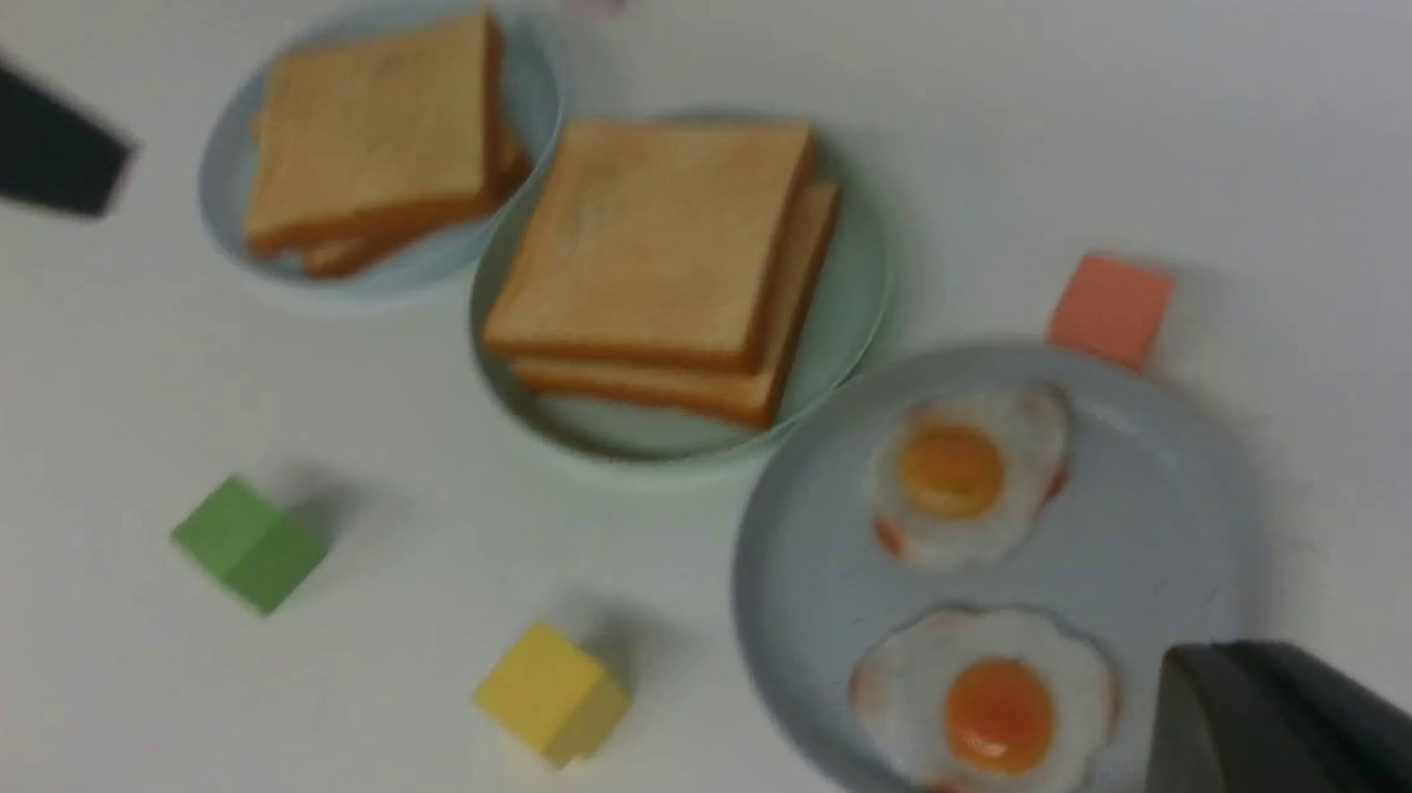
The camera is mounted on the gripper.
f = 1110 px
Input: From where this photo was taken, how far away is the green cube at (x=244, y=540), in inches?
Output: 17.1 inches
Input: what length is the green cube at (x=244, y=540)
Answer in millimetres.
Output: 49 millimetres
